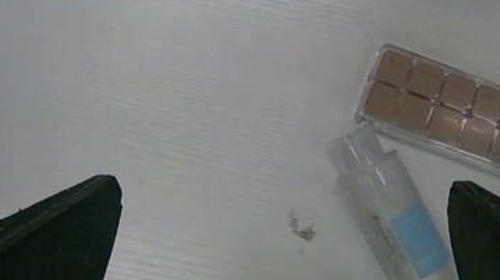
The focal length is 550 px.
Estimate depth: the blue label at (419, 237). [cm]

The camera is 30.6 cm from the blue label at (419, 237).

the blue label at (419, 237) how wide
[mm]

It's about 23 mm across.

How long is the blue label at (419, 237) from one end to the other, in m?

About 0.038 m.

